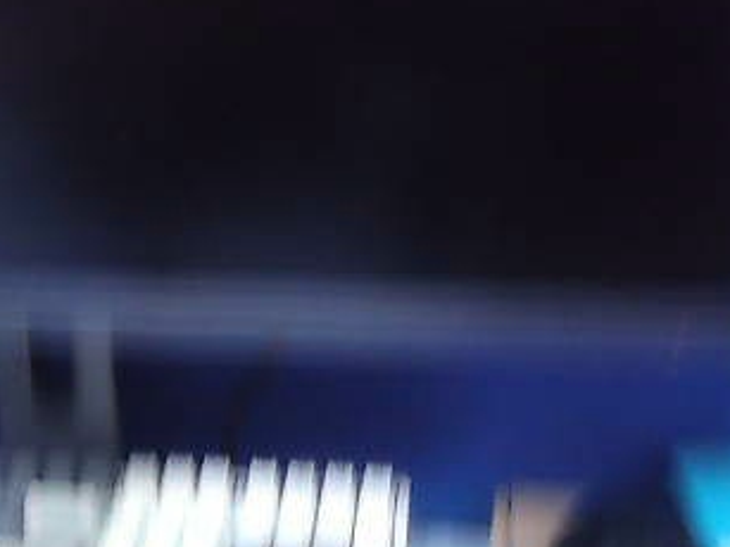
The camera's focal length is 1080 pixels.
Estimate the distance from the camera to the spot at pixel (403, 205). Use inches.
15.7

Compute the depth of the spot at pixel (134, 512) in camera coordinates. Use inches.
20.3

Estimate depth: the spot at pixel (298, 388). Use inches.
22.3

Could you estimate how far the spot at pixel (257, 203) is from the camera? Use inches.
15.8

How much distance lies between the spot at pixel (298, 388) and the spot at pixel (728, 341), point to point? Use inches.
9.0

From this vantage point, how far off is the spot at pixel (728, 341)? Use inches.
16.4

